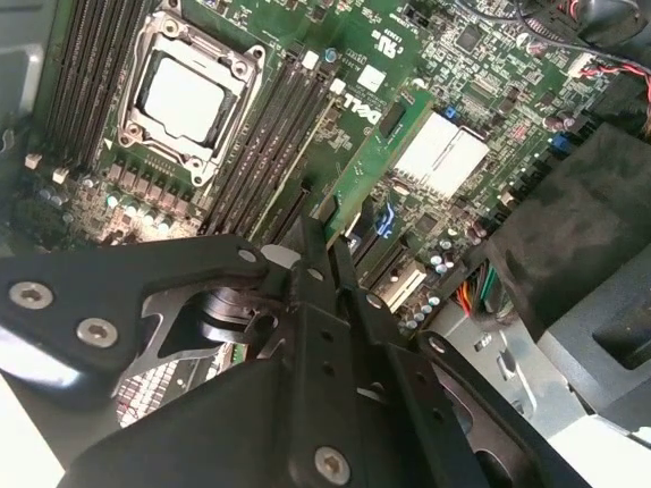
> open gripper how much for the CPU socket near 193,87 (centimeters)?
7.6
